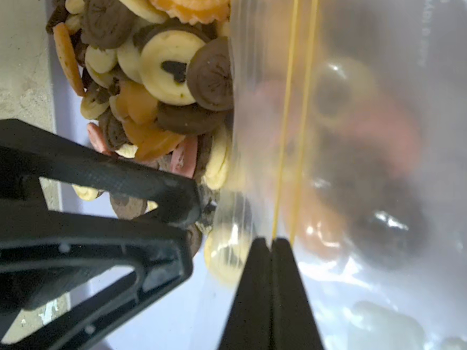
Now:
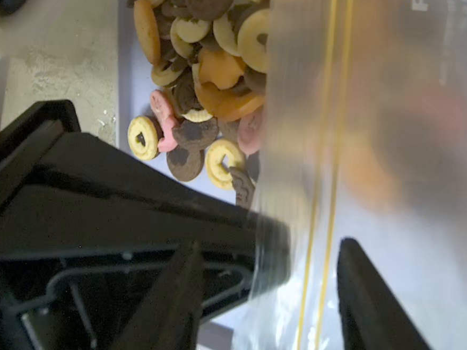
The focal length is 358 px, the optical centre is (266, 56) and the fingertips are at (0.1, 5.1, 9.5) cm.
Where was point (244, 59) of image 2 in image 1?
[151, 92]
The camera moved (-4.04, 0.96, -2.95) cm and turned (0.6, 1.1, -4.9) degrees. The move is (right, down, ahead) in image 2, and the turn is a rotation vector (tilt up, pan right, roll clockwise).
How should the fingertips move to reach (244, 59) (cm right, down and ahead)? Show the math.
In image 1: (151, 92)
Lens distortion: small
With the camera's turn undone = (151, 92) rotated by (-0.6, -1.1, 4.9) degrees = (140, 86)
Shift in x = 140 - 244 = -104 px
Pixels from centre = 140 - 266 = -126 px
Depth = (focal length * move right - pixels from centre * move ahead) / shift = (358 * (-4.04) - (-126) * (-2.95)) / (-104) = (-1446.32 - 371.7) / (-104) = -1818.02 / (-104) = 17.5 cm
Right of the camera = (x - centre x) * depth / focal length = (244 - 266) * 17.5 / 358 = -1.1 cm
Down from the camera = (y - centre y) * depth / focal length = (59 - 56) * 17.5 / 358 = 0.1 cm
From the fingertips = (right, down, depth) - fingertips = (-1.1, 0.1, 17.5) - (0.1, 5.1, 9.5) = (-1.2, -5.0, 8.0) cm
Between the fingers? no
